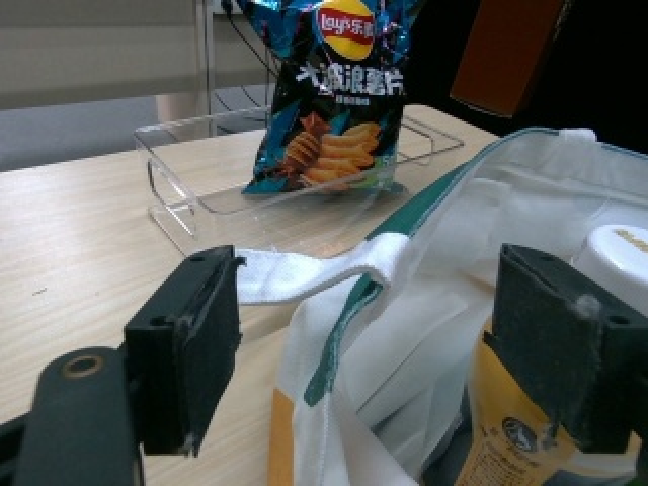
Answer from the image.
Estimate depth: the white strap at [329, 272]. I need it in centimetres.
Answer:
16.0
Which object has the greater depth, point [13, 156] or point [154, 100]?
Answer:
point [154, 100]
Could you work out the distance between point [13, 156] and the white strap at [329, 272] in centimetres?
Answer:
207.8
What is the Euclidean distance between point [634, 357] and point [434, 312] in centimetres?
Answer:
25.4
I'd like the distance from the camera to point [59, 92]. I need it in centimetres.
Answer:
141.3
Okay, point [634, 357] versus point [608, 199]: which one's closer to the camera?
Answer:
point [634, 357]
